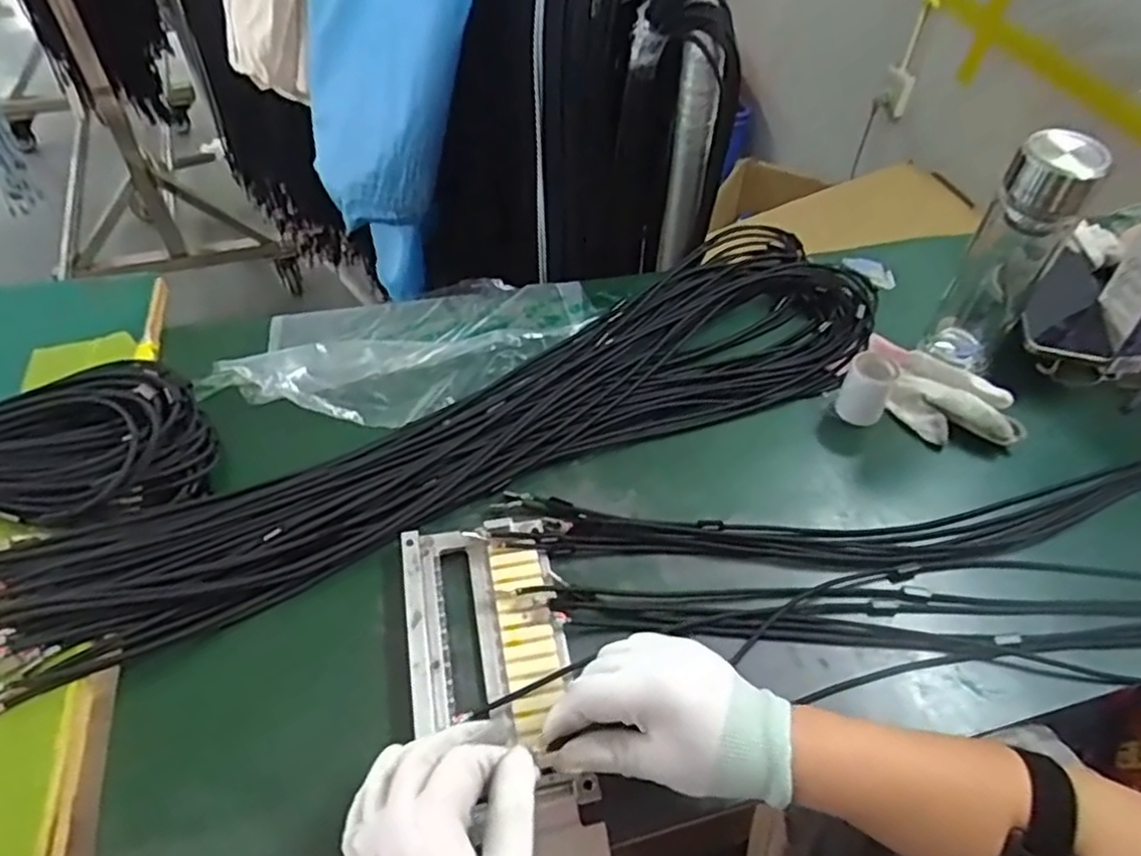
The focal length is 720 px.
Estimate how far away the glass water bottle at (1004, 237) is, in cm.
61.0
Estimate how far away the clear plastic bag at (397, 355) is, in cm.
62.5
